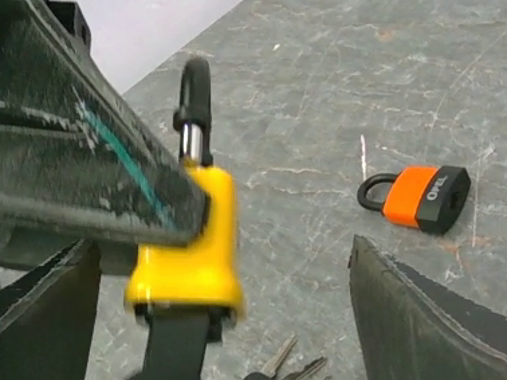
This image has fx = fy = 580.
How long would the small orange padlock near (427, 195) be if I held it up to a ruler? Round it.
7 cm

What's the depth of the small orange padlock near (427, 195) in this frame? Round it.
36 cm

